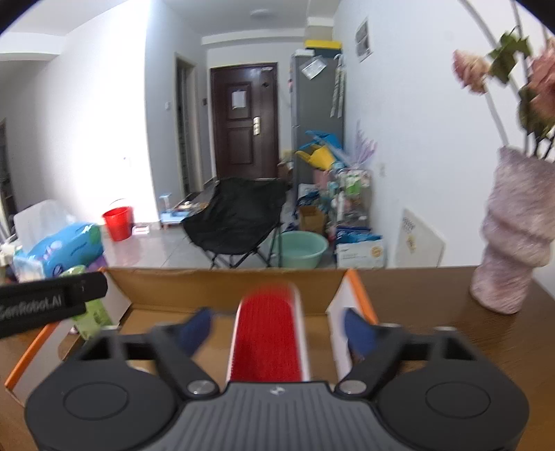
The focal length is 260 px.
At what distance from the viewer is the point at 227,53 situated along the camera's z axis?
3.410 metres

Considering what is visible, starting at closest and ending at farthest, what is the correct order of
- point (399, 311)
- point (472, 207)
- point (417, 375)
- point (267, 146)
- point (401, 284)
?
point (417, 375) → point (399, 311) → point (401, 284) → point (472, 207) → point (267, 146)

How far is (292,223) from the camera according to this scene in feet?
7.839

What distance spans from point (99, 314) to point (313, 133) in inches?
97.46

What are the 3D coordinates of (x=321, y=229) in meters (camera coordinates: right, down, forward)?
(0.345, -0.176, 2.078)

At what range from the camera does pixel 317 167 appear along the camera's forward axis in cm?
242.4

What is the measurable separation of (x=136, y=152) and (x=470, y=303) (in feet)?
9.118

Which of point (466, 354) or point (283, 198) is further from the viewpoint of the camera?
point (283, 198)

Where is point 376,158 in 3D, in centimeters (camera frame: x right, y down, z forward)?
(68.8, -64.8, 165.0)

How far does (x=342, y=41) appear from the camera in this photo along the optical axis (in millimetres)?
2093

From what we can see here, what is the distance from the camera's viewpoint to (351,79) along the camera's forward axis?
2.017 m

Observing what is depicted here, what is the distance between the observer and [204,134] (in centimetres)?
381.5

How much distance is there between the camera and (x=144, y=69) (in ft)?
5.950

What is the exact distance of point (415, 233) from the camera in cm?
112.2

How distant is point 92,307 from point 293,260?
1575 millimetres

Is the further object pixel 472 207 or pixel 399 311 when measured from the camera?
pixel 472 207

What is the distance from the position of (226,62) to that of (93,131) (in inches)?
104.18

